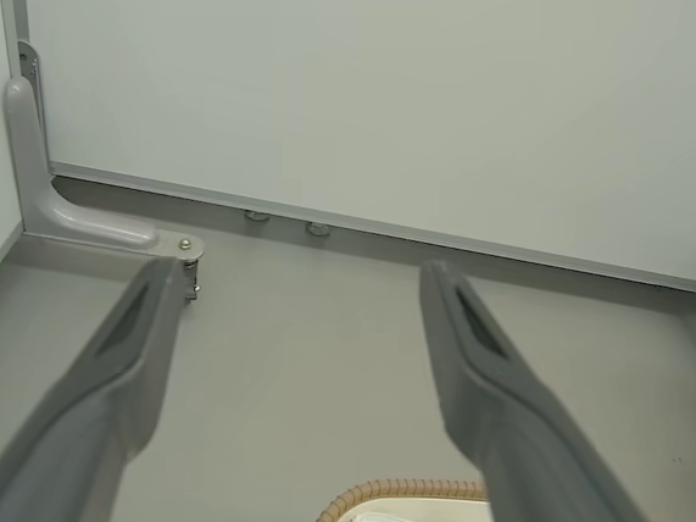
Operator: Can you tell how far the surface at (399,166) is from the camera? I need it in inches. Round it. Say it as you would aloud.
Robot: thirty inches
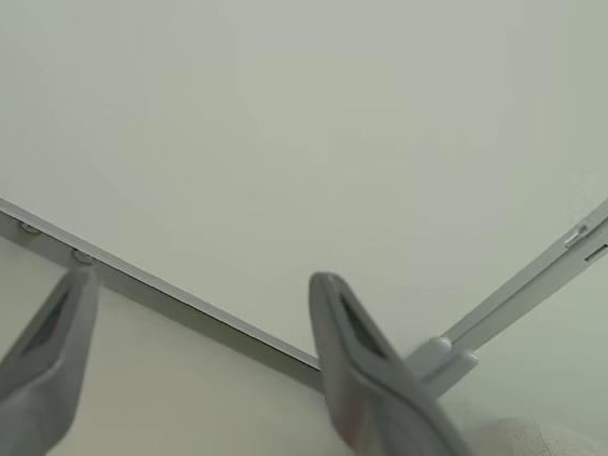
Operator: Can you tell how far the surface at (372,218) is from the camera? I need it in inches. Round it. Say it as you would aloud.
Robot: thirty-one inches
